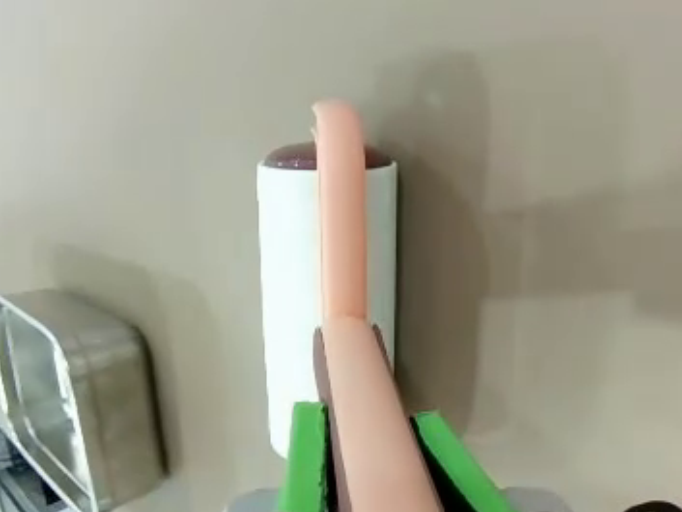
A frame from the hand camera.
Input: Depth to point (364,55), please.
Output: Close to 24.3 centimetres.
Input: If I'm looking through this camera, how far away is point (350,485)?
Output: 12.0 centimetres from the camera.
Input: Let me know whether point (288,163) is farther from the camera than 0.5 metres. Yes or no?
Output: no
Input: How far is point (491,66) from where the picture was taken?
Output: Close to 20.5 centimetres.
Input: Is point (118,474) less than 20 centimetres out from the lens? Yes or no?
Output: no
